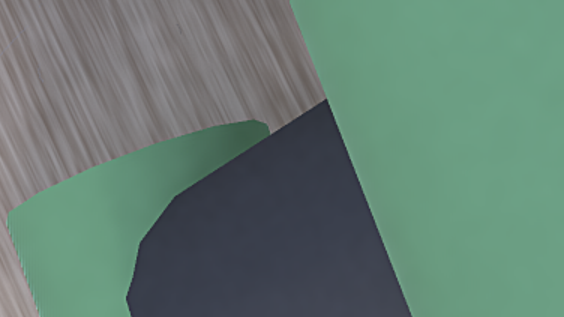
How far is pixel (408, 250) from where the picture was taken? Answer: 0.388 meters
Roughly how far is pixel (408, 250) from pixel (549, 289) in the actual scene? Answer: 0.043 meters
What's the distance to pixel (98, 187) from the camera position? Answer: 0.549 meters
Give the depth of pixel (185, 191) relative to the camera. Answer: 0.539 meters
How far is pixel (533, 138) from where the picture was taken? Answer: 0.358 meters
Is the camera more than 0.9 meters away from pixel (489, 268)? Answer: no
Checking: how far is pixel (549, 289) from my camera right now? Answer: 0.357 meters
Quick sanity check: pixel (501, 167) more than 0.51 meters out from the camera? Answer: no
